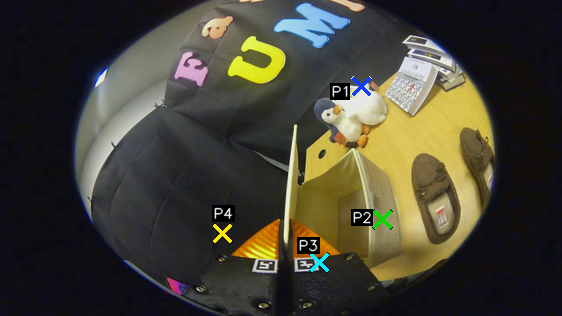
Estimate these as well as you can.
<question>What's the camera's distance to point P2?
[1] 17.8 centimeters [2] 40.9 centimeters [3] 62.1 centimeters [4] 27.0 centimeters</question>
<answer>[1] 17.8 centimeters</answer>
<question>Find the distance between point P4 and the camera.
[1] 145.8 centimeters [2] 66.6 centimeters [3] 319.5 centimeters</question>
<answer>[2] 66.6 centimeters</answer>
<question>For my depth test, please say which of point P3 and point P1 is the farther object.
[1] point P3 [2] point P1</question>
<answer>[2] point P1</answer>
